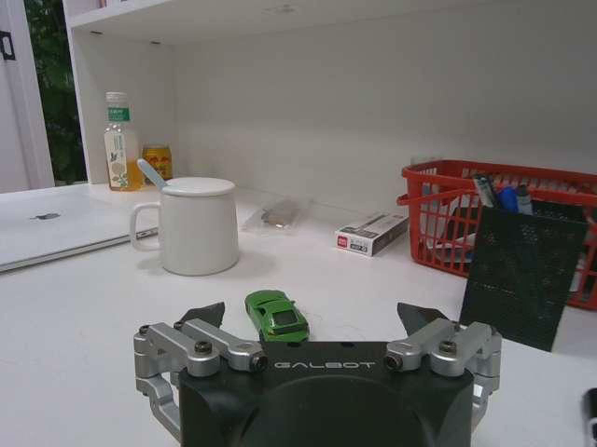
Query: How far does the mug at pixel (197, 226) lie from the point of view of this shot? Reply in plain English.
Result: The z-distance from the camera to the mug at pixel (197, 226) is 15.4 in.
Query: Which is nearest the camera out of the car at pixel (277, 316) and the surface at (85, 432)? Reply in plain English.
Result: The car at pixel (277, 316) and the surface at (85, 432) differ in depth, and the closer of them is the surface at (85, 432).
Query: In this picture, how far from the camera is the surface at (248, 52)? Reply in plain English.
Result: Looking through the camera, the surface at (248, 52) is about 30.0 in away.
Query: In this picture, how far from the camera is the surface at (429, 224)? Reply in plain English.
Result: The z-distance from the camera to the surface at (429, 224) is 16.8 in.
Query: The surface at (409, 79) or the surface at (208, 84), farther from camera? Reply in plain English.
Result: Of the surface at (409, 79) and the surface at (208, 84), the one farther from the camera is the surface at (208, 84).
